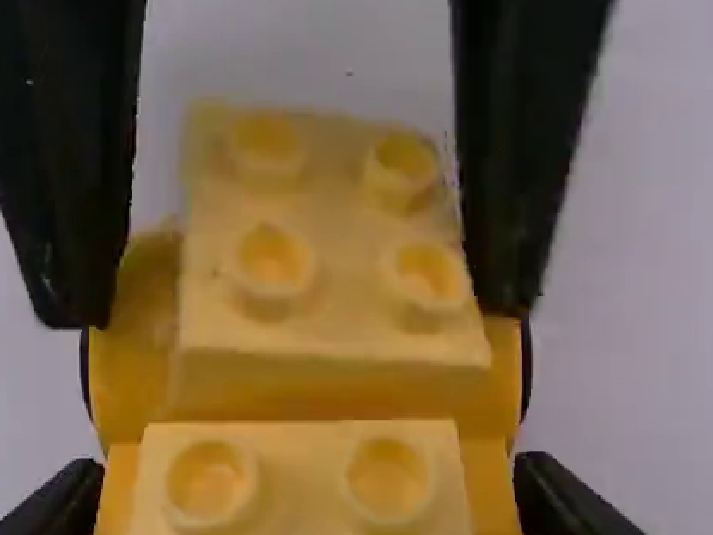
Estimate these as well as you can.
Where along the depth axis is the spot at [155, 188], counting from the camera? No need to be exact.
Answer: 14 centimeters
Let me know the depth of the spot at [134, 387]. No need to be exact.
Answer: 8 centimeters
Find which of the spot at [329, 506] and the spot at [4, 506] lies farther from the camera.
Answer: The spot at [4, 506]
From where this photo was taken, how far away is the spot at [435, 279]? No need to be exact.
Answer: 8 centimeters
Is it the case that the spot at [323, 190] is closer to the camera than the spot at [559, 368]? True or false?
Answer: True
Could you tell me how far apart the spot at [559, 368] and the spot at [134, 387] really are? No need to be exact.
Answer: 7 centimeters
